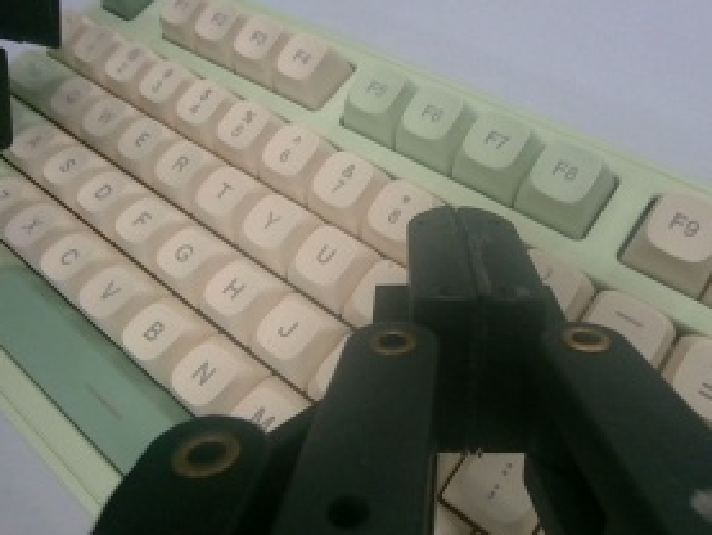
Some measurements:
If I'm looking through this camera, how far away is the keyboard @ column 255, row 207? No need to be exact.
I'd say 15 cm.

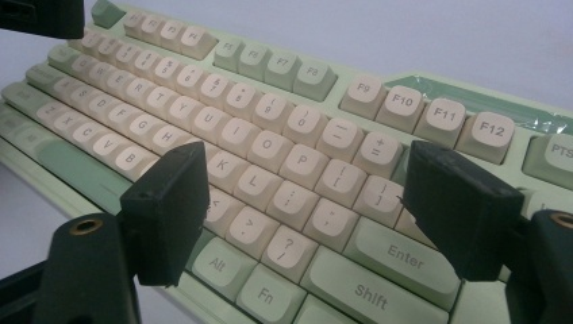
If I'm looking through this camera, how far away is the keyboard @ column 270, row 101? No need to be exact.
I'd say 15 cm.

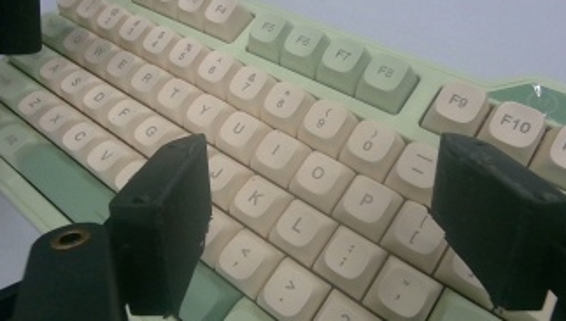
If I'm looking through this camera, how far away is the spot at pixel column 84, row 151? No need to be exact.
I'd say 16 cm.

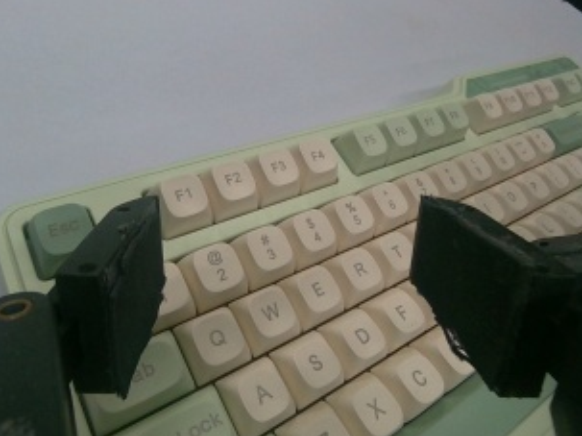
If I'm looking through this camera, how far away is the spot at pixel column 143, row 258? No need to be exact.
I'd say 8 cm.

